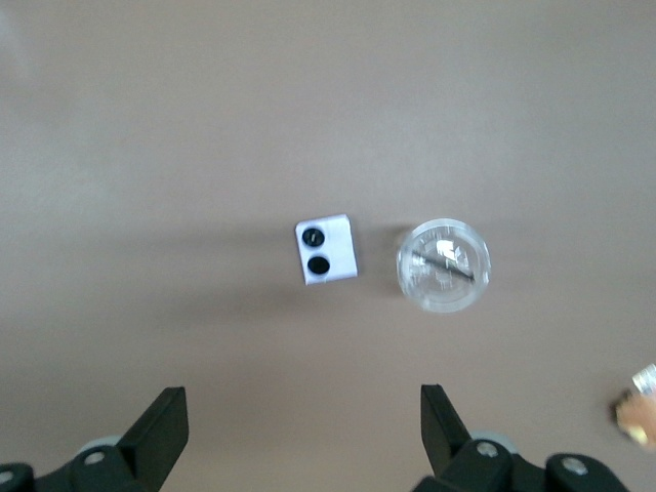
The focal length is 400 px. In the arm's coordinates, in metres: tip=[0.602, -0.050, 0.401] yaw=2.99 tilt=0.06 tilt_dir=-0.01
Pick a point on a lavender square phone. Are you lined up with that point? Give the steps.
Lavender square phone: pixel (328, 249)
Where the gripper would land: (336, 254)
Offset right in the image ~ -0.011 m
Offset up in the image ~ 0.006 m
Image right, in the arm's axes = (cos(yaw), sin(yaw)) = (cos(2.99), sin(2.99)) = (-0.989, 0.151)
Image up, in the arm's axes = (-sin(yaw), cos(yaw)) = (-0.151, -0.989)
Move = offset right * image right + offset up * image up = -0.011 * (-0.989, 0.151) + 0.006 * (-0.151, -0.989) = (0.010, -0.008) m
Target = tip + move = (0.602, -0.050) + (0.010, -0.008) = (0.612, -0.058) m
Length of the move = sqrt(0.010**2 + (-0.008)**2) = 0.013 m
Lined up (within 0.02 m)? 0.013 < 0.02, so yes
